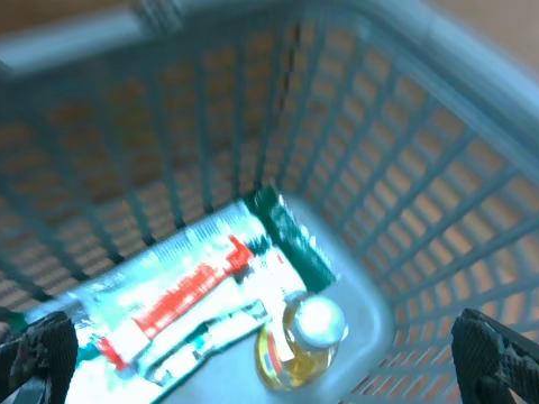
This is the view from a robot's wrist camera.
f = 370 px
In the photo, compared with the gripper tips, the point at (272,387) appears lower.
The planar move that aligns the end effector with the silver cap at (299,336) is 2.0 centimetres to the right and 9.6 centimetres down.
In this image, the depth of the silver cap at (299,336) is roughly 21.9 centimetres.
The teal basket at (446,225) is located 24.0 centimetres from the end effector's fingertips.
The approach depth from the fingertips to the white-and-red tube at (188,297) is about 18.3 centimetres.
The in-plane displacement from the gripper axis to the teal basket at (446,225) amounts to 14.2 centimetres to the right and 7.0 centimetres down.
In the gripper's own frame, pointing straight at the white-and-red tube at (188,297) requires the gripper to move down.
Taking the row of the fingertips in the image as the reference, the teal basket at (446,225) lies above it.
